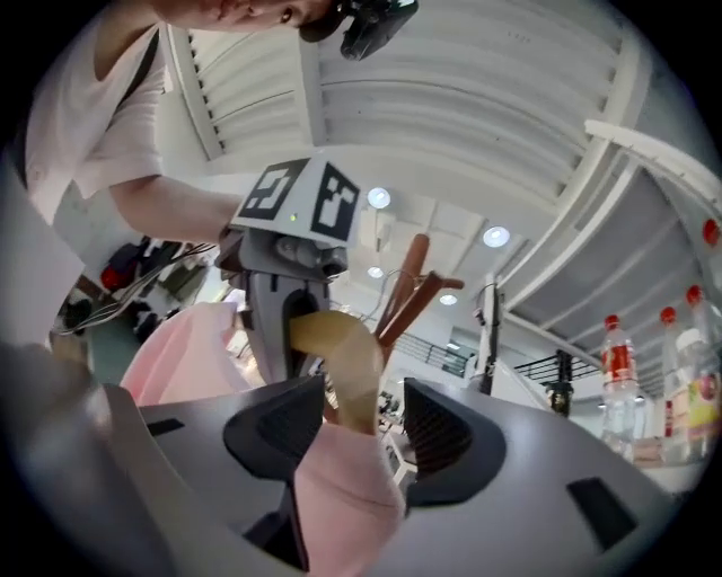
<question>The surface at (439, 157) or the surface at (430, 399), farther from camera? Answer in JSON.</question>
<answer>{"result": "surface at (439, 157)"}</answer>
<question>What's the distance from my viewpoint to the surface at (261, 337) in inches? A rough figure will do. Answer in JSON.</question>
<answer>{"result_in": 5}</answer>
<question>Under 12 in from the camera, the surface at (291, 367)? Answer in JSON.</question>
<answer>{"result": true}</answer>
